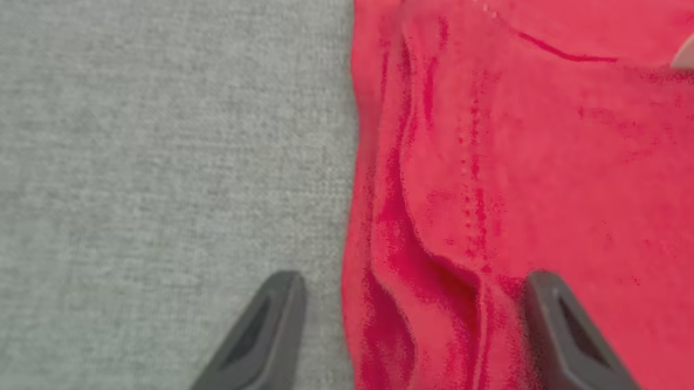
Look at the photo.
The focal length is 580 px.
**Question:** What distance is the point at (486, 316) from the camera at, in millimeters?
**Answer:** 94 mm

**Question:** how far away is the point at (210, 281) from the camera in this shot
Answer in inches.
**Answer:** 4.1 in

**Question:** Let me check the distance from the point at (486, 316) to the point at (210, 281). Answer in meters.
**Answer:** 0.049 m

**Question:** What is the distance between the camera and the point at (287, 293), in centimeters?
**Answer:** 9.5 cm

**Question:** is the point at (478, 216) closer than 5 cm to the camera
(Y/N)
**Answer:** N

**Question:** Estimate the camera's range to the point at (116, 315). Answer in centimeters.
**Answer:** 10.0 cm

